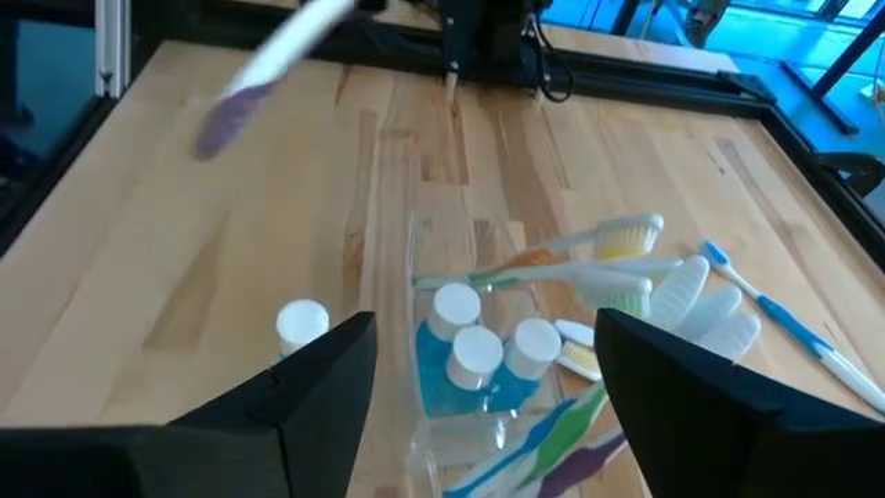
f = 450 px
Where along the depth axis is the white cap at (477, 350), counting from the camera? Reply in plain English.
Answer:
The range from the camera to the white cap at (477, 350) is 7.7 in.
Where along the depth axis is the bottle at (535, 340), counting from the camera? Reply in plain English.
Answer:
The range from the camera to the bottle at (535, 340) is 8.0 in.
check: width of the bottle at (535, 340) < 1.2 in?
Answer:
Yes.
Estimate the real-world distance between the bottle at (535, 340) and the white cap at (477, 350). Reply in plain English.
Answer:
The bottle at (535, 340) and the white cap at (477, 350) are 1.1 in apart.
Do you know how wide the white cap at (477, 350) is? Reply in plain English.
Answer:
The estimated width of the white cap at (477, 350) is 0.8 in.
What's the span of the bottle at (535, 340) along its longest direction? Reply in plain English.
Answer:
The longest measurement of the bottle at (535, 340) is around 2.0 in.
